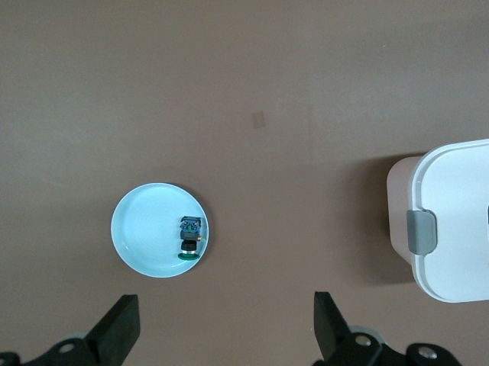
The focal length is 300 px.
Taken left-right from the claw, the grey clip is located 0.258 meters to the right.
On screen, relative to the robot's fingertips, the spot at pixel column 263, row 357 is lower.
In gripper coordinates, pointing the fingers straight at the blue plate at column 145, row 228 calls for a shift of 0.185 meters to the left and 0.054 meters down.
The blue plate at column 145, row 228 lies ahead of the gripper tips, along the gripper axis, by 0.401 meters.
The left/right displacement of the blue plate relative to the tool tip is 0.185 meters to the left.
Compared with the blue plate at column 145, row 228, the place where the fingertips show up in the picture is lower.
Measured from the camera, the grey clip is 0.416 meters away.
